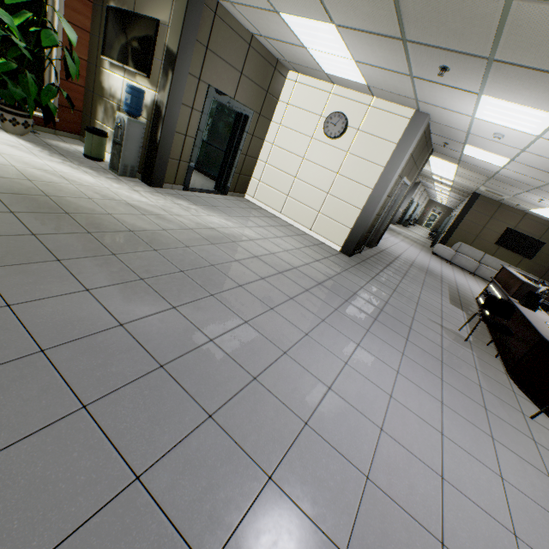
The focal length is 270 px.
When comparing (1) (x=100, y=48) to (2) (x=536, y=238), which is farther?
(2) (x=536, y=238)

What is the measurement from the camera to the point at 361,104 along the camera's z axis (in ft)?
19.9

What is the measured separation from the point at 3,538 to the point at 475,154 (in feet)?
30.2

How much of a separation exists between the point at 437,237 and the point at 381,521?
16.9 meters

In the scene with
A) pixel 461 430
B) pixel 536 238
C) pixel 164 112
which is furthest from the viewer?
pixel 536 238

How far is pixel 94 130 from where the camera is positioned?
5.22 meters

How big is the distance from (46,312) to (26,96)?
16.2ft

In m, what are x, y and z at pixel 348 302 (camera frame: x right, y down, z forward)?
(1.16, 0.43, 4.27)

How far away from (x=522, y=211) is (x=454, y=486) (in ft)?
47.4

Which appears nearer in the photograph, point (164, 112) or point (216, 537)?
point (216, 537)

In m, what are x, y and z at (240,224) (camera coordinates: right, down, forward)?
(-0.69, -1.03, 5.61)

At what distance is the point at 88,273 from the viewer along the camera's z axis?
8.21 feet

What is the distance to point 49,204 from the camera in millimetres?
3295

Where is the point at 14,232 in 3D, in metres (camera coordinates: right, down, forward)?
(-2.45, -0.39, 2.58)

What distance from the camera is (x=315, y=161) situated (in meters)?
6.81

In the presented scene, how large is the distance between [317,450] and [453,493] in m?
1.07

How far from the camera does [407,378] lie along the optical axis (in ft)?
10.0

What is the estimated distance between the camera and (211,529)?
128 cm

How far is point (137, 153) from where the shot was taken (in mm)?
5254

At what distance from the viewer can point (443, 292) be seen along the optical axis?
293 inches

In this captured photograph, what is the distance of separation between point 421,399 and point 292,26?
553cm

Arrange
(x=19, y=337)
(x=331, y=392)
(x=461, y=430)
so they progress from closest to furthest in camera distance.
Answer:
(x=19, y=337) < (x=331, y=392) < (x=461, y=430)

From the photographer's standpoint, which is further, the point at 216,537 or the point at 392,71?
the point at 392,71
